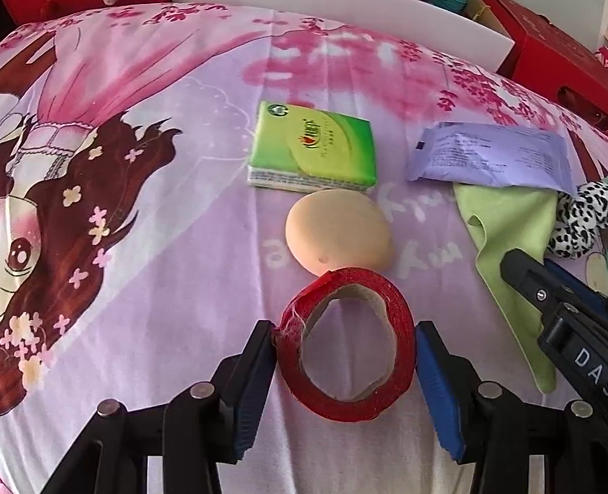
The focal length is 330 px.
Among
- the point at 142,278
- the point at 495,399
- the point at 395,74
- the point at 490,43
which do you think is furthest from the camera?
the point at 490,43

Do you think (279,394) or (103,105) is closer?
(279,394)

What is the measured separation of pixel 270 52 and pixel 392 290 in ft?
0.676

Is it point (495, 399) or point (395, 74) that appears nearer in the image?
point (495, 399)

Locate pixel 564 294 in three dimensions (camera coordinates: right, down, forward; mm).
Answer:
(112, 21, 107)

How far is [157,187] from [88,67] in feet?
0.529

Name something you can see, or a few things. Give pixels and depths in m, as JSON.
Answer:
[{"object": "green tissue pack", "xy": [311, 151], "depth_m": 0.154}, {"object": "red tape roll", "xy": [349, 352], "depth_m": 0.134}, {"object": "beige sponge", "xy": [337, 230], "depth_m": 0.143}]

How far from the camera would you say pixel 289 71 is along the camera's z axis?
21.3 centimetres

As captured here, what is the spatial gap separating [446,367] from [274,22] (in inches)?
11.85

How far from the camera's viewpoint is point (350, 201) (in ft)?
0.496

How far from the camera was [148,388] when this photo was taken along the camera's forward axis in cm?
11.4

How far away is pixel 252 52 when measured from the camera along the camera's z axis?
0.219 metres

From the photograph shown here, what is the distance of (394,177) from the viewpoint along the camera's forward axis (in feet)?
0.603

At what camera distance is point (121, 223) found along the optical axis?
0.144 meters

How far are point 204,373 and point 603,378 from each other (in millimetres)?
145

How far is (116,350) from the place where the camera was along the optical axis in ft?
0.389

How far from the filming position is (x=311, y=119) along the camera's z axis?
0.164 m

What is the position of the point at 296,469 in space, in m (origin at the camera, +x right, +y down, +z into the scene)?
(-0.006, 0.088, 0.109)
